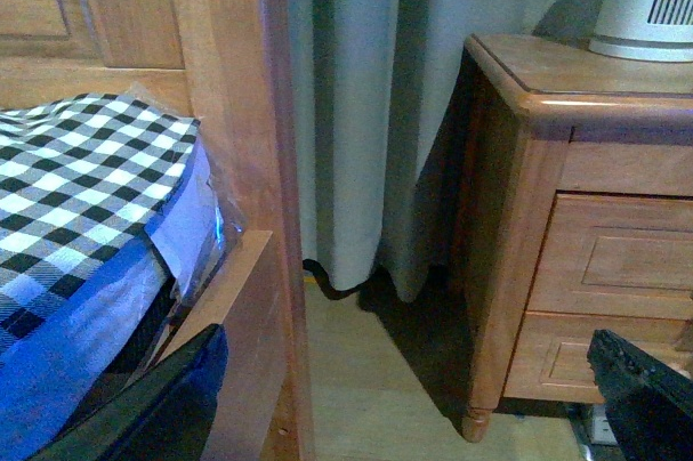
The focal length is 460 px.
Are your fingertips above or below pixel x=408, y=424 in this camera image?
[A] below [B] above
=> B
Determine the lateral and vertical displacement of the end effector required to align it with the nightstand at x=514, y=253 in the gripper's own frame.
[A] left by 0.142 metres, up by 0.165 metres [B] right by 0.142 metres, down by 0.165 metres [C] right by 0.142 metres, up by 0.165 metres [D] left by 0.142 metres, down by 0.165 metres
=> B
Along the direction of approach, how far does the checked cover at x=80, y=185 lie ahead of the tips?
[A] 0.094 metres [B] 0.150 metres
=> B
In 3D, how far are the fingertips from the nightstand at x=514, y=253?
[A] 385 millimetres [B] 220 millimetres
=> A
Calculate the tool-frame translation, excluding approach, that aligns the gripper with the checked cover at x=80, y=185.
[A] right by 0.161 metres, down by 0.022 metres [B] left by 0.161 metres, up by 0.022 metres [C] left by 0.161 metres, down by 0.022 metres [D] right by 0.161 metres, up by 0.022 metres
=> C
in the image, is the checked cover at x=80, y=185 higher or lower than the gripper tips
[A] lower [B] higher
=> B
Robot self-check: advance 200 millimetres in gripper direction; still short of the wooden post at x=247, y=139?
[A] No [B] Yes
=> B
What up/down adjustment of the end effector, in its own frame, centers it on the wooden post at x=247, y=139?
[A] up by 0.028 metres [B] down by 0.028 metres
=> B
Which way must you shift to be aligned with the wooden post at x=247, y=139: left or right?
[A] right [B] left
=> B
